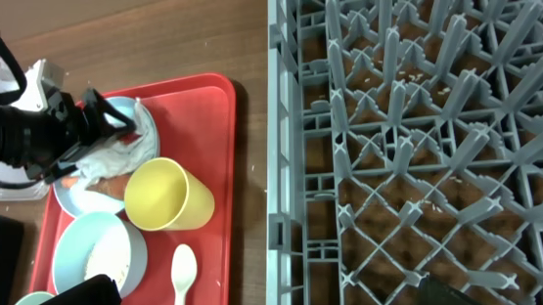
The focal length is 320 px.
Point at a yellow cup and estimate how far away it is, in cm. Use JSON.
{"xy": [168, 199], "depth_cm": 37.0}
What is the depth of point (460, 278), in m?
0.291
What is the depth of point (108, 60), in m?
0.529
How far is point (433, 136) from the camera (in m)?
0.320
